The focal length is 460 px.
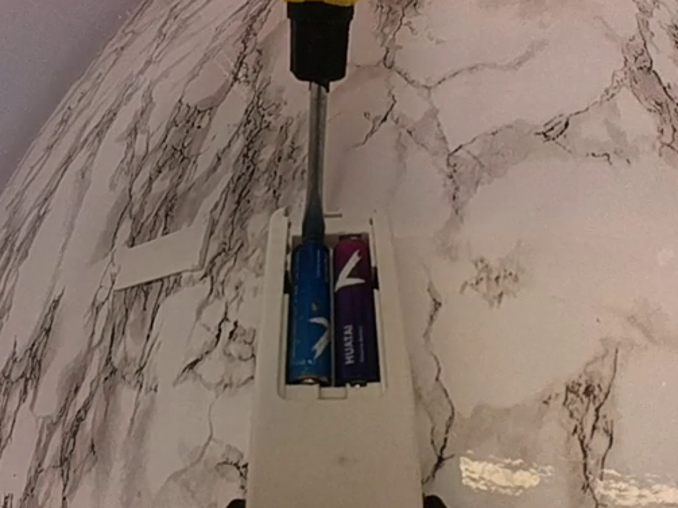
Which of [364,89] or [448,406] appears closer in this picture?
[448,406]

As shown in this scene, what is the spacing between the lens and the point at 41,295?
250 millimetres

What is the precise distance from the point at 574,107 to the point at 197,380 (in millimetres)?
166

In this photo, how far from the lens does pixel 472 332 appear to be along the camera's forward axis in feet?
0.388

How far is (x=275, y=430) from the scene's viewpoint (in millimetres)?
88

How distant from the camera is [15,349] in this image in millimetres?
236

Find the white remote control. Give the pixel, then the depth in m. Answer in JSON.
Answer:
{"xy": [336, 489], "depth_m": 0.079}

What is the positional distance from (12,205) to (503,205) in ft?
1.536

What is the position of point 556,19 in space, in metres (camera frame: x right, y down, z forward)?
(0.095, -0.105, 0.168)

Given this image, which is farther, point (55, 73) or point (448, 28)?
point (55, 73)

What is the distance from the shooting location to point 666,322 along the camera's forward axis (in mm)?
94

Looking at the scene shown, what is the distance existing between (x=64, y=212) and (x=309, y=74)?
281mm

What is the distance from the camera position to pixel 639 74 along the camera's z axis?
134 millimetres

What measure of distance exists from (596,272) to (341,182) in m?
0.097

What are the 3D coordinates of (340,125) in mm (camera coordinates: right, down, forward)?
(1, -55, 190)

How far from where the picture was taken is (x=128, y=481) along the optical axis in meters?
0.143

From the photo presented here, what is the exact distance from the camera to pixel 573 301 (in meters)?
0.109

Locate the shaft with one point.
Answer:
[316,152]

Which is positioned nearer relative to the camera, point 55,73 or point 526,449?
point 526,449
